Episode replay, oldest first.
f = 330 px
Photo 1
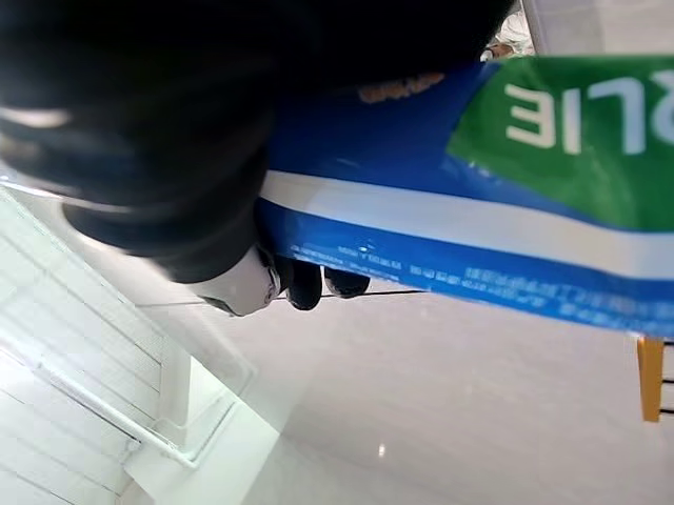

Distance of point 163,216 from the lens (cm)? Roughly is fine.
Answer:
6
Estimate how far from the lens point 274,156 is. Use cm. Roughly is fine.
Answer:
8
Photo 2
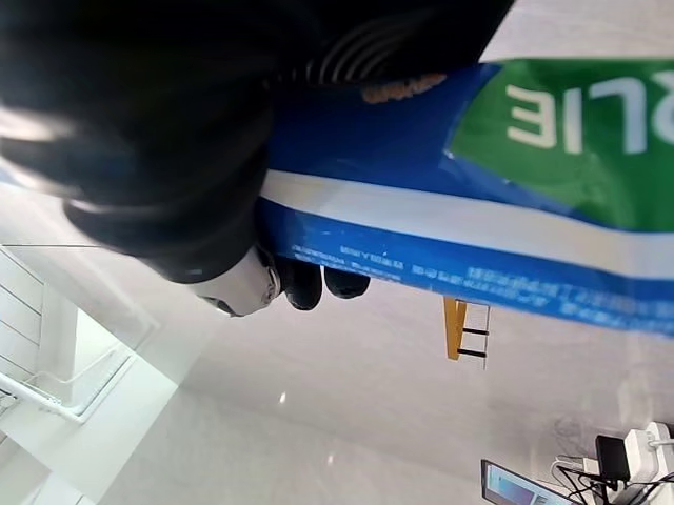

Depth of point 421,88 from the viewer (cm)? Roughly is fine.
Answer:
8
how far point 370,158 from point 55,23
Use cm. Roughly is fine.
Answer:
5
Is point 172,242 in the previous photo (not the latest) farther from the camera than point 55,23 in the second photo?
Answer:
yes
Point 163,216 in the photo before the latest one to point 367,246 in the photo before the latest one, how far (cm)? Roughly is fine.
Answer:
4
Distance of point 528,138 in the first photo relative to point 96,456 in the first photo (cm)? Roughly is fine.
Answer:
245
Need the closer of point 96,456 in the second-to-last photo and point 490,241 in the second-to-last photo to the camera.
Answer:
point 490,241 in the second-to-last photo
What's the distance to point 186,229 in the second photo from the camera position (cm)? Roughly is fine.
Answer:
7
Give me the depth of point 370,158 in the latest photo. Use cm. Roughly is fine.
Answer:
7
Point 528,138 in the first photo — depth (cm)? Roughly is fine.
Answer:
6
